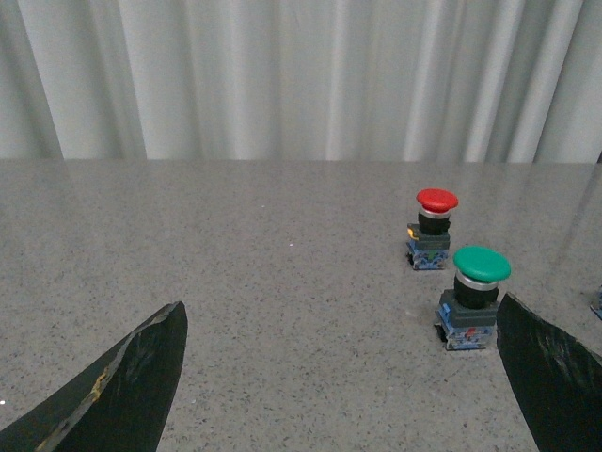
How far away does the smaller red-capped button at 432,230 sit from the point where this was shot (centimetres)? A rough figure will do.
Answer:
Roughly 36 centimetres from the viewpoint.
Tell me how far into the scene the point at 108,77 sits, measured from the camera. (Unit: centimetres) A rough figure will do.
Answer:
That's 63 centimetres.
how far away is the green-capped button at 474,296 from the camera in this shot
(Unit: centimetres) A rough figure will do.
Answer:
It's roughly 27 centimetres from the lens.
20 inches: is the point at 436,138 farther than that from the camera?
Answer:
yes
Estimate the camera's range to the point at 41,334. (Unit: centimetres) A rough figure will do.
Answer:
It's 30 centimetres away.
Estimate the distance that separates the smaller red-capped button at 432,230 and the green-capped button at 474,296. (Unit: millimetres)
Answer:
The distance is about 105 millimetres.
